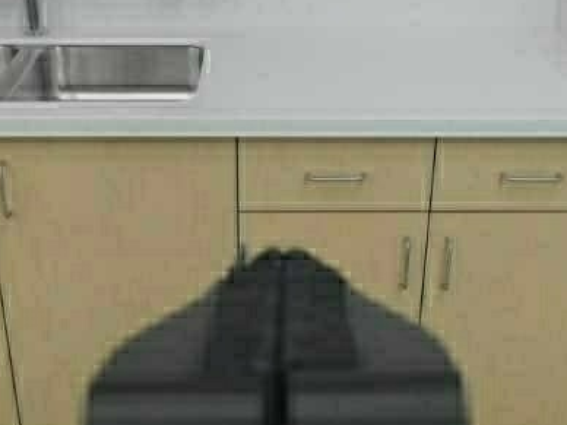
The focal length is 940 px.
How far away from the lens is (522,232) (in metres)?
1.624

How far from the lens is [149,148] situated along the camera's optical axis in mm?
1549

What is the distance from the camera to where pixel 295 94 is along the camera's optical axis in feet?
5.312

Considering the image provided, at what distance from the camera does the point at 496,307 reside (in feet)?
5.549

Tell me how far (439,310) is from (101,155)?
0.654 metres

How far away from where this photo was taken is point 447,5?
6.561 feet

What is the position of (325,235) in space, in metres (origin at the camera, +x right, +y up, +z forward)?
(0.072, -0.041, 1.625)

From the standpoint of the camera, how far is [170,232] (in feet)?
5.316

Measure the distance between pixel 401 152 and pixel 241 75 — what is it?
345 millimetres

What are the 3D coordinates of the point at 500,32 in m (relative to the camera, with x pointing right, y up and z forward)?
(0.461, 0.384, 1.986)

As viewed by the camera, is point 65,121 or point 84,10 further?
point 84,10

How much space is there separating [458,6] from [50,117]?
937mm

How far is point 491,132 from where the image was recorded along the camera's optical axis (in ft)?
5.003

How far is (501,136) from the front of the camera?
1.530m

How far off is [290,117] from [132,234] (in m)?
0.347

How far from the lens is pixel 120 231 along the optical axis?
1.620m

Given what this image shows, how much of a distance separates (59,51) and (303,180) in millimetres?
646

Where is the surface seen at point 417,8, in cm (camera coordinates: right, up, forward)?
(28.5, 43.8, 200.1)

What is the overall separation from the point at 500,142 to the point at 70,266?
2.517ft
